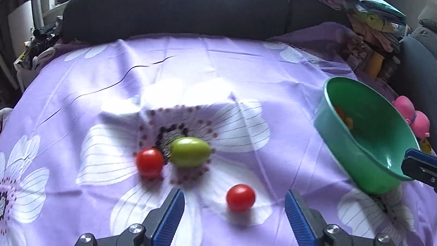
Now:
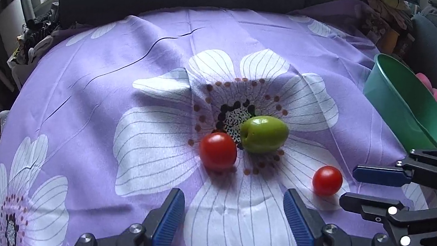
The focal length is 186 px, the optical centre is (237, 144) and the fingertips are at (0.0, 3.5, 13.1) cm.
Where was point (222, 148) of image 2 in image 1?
[151, 161]
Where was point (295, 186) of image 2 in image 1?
[211, 198]
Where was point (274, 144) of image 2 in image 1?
[196, 161]
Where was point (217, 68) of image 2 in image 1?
[165, 96]
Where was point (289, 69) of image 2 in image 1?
[228, 96]
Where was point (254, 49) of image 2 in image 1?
[208, 78]
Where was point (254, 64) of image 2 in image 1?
[198, 92]
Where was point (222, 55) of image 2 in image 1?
[176, 84]
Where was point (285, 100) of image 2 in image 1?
[217, 124]
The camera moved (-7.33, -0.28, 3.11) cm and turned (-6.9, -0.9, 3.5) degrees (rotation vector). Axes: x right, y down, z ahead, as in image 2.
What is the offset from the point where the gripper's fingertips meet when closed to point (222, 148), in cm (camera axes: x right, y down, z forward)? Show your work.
In image 1: (151, 161)
Lens distortion: too large to triangulate
Depth by eye ~ 14.3 cm
Right of the camera = (x - centre x) * depth / focal length = (222 - 237) * 14.3 / 186 = -1.2 cm
Down from the camera = (y - centre y) * depth / focal length = (148 - 144) * 14.3 / 186 = 0.3 cm
Offset = (right, down, depth) - fingertips = (-1.2, 0.3, 14.3) - (0.0, 3.5, 13.1) = (-1.2, -3.2, 1.2) cm
Between the fingers? no
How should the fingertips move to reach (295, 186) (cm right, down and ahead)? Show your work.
In image 1: (211, 198)
Lens distortion: small
Without the rotation = (211, 198) rotated by (6.9, 0.9, -3.5) degrees = (217, 176)
Disparity in x = 217 - 295 = -78 px
Pixels from centre = 217 - 237 = -20 px
Depth = (focal length * move right - pixels from centre * move ahead) / disparity = (186 * (-7.33) - (-20) * 3.11) / (-78) = (-1363.38 - (-62.2)) / (-78) = -1301.18 / (-78) = 16.7 cm
Right of the camera ~ 5.5 cm
Down from the camera ~ 3.9 cm
Offset = (right, down, depth) - fingertips = (5.5, 3.9, 16.7) - (0.0, 3.5, 13.1) = (5.5, 0.4, 3.6) cm
Between the fingers? no
